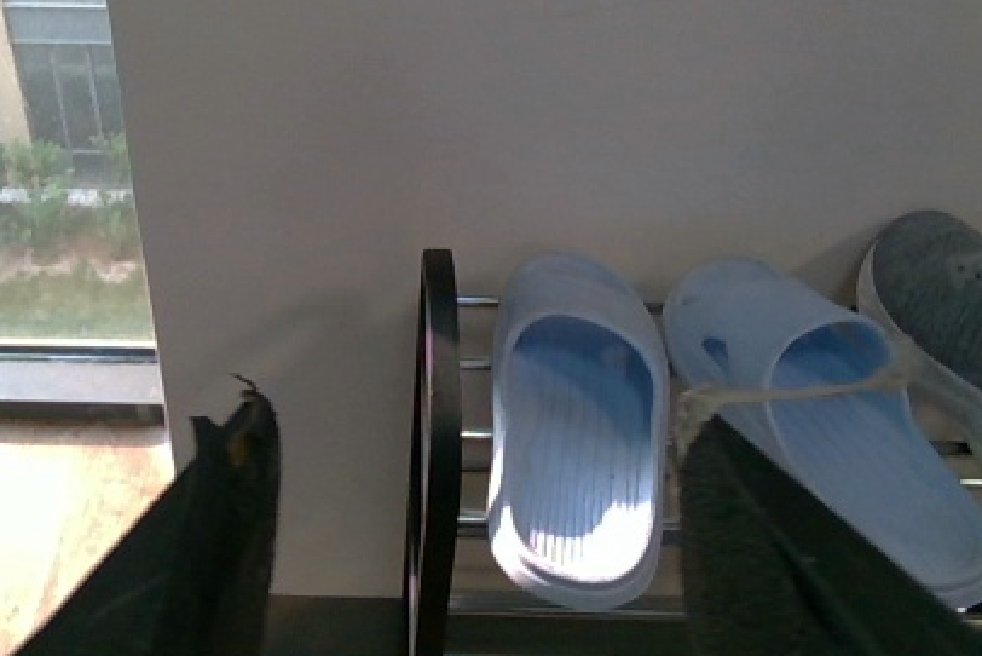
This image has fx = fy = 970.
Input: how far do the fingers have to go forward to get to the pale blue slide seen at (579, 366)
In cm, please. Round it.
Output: 35
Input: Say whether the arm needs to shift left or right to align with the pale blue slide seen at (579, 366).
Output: right
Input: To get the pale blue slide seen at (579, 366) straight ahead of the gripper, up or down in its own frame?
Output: down
